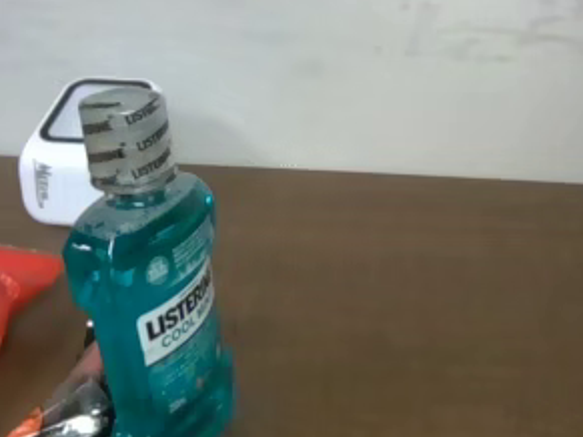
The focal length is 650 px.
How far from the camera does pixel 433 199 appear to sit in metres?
0.578

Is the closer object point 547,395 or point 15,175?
point 547,395

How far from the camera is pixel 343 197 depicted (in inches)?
23.13

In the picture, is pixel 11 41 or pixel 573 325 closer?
pixel 573 325

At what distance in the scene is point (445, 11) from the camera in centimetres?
56.0

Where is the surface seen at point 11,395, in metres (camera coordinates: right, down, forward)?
(-0.151, 0.097, 0.369)

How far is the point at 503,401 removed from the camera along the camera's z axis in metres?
0.342

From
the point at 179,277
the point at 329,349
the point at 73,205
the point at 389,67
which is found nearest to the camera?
the point at 179,277

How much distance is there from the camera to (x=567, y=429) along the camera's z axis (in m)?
0.321

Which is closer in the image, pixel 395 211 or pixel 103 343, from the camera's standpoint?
pixel 103 343

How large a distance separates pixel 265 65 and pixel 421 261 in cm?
24.9

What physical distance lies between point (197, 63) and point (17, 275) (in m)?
0.282

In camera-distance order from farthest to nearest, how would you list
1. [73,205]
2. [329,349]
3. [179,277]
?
[73,205] → [329,349] → [179,277]

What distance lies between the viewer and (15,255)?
0.436 meters

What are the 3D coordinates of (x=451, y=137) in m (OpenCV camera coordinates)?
(0.154, -0.077, 0.609)

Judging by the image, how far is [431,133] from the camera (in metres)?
0.612

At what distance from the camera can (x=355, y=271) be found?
0.472 metres

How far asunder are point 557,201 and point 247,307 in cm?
30.9

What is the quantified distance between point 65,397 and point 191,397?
6.6 cm

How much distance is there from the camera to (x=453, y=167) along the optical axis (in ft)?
2.040

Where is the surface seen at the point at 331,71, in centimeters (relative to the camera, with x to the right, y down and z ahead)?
(3.9, -13.5, 60.3)

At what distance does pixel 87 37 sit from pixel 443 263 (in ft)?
1.292

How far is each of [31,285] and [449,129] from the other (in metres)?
0.382
